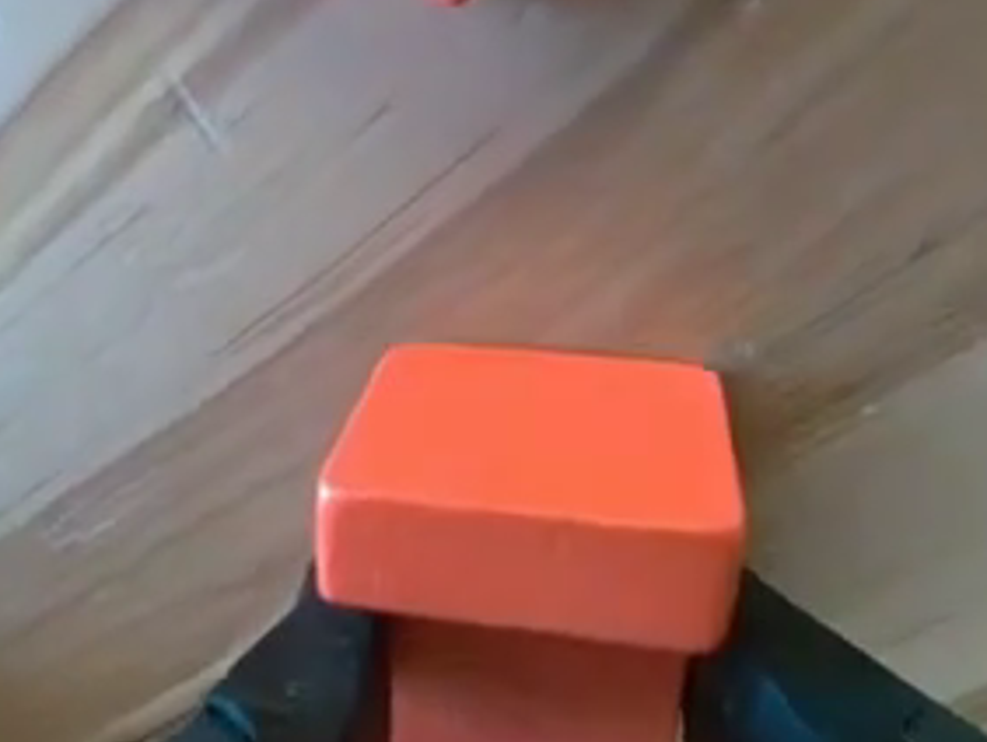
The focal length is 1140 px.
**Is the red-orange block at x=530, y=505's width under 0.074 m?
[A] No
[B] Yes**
B

